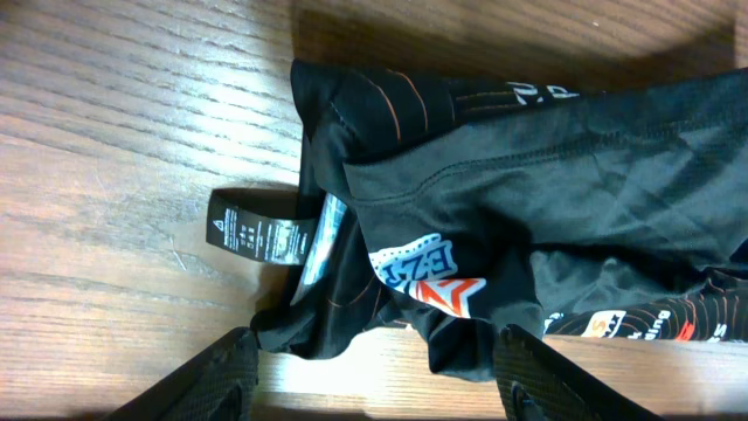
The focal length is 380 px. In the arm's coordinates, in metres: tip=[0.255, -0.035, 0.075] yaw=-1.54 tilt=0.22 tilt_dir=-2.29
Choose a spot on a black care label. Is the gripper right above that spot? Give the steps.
Black care label: at (253, 228)
Spot straight below the gripper: (350, 219)
Error right in the picture ≈ -0.042 m
Error up in the picture ≈ -0.021 m
Picture right, in the arm's axes = (cos(yaw), sin(yaw)) = (cos(-1.54), sin(-1.54)) = (0.031, -1.000)
Picture up, in the arm's axes = (-sin(yaw), cos(yaw)) = (1.000, 0.031)
Move = error right × picture right + error up × picture up = -0.042 × (0.031, -1.000) + (-0.021) × (1.000, 0.031) = (-0.022, 0.041) m
Target = tip + move = (0.255, -0.035) + (-0.022, 0.041) = (0.233, 0.006) m
Length of the move = √((-0.022)² + 0.041²) = 0.047 m
Lined up (within 0.02 m)? 0.047 ≥ 0.02, so no
